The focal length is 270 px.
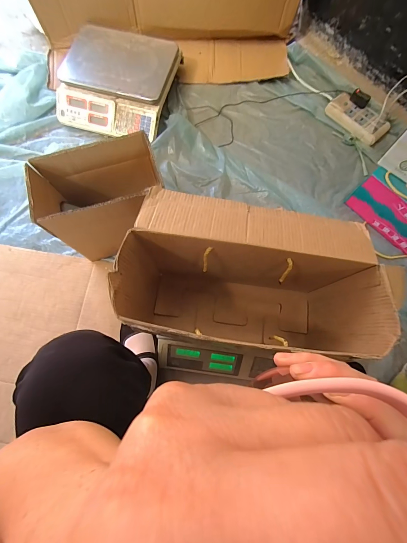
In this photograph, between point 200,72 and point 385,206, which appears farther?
point 200,72

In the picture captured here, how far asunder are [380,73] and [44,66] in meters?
1.110

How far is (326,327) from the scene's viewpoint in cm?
53.8

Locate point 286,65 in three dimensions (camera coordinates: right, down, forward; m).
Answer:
(0.285, -0.703, 0.926)

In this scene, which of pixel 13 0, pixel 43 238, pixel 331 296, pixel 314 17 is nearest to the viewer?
pixel 331 296

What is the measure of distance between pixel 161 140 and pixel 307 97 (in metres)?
0.531

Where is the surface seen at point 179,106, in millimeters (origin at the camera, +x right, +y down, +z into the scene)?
(-78, -545, 893)

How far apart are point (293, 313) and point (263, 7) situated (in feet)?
3.166

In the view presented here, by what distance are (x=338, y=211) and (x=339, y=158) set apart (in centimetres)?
19.0

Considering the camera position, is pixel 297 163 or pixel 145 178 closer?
pixel 145 178

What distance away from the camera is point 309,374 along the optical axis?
0.553ft

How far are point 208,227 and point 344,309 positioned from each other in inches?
11.46

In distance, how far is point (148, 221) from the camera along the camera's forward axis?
395 mm

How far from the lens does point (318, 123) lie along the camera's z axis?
0.898m

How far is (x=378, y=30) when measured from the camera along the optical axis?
31.28 inches

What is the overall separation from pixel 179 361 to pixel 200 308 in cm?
15.7

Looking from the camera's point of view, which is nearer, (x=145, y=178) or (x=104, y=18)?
(x=145, y=178)

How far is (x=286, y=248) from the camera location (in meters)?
0.381

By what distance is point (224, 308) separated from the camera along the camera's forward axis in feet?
2.048

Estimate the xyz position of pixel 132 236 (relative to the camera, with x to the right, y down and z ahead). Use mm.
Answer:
(-105, -51, 397)

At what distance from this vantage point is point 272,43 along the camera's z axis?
0.949 m

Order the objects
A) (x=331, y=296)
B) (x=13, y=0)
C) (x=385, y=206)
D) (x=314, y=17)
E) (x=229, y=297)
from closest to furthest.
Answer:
(x=331, y=296)
(x=229, y=297)
(x=385, y=206)
(x=314, y=17)
(x=13, y=0)

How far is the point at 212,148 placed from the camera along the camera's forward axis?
0.863m
